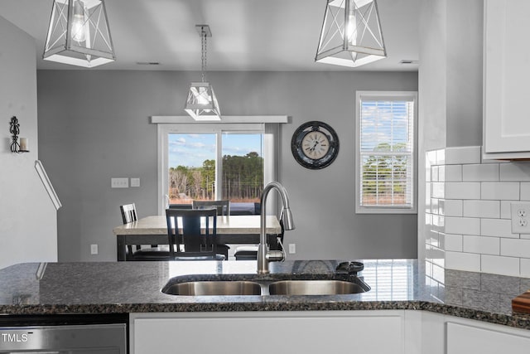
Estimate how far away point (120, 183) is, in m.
5.375
